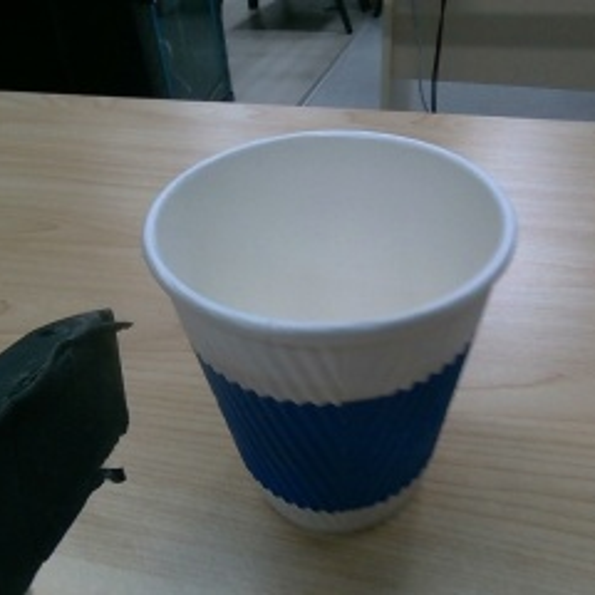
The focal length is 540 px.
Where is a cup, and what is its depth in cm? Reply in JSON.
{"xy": [330, 236], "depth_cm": 15.6}
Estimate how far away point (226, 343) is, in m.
0.098
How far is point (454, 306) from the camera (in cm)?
9.4
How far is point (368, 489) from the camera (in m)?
0.135
